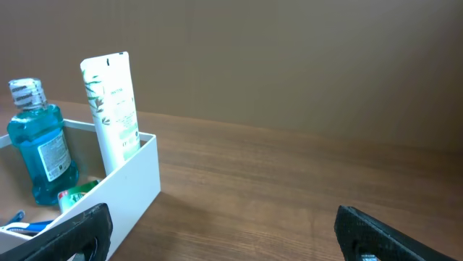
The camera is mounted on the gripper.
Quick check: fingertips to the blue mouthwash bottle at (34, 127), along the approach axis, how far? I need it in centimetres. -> I'd say 19.0 centimetres.
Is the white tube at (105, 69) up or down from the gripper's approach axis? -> Move up.
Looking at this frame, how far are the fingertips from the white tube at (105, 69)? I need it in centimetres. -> About 23.4 centimetres from the white tube at (105, 69).
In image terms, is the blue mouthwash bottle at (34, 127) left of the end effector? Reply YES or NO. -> YES
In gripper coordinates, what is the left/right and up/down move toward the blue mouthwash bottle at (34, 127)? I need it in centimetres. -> Go 24.4 centimetres left and 4.7 centimetres down.
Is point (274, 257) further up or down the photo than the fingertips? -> Point (274, 257) is further down in the photo.
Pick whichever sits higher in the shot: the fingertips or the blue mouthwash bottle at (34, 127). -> The blue mouthwash bottle at (34, 127) is higher in the shot.
